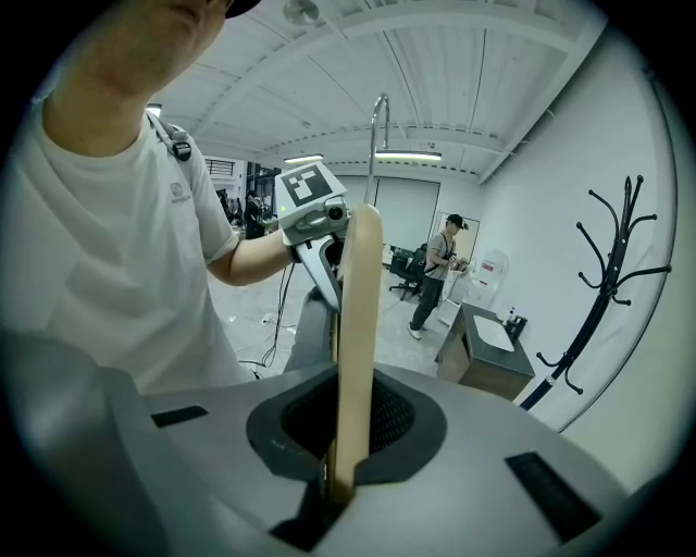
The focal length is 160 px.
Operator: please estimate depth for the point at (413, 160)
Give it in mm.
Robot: ~3067 mm.
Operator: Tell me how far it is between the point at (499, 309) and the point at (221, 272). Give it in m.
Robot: ~2.183 m.
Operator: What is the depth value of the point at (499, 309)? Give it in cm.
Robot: ~136.2 cm.
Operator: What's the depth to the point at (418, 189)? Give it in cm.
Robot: ~350.0 cm.
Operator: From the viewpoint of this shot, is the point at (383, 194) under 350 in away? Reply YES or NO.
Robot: YES.
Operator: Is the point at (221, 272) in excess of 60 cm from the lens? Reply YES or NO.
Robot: NO.
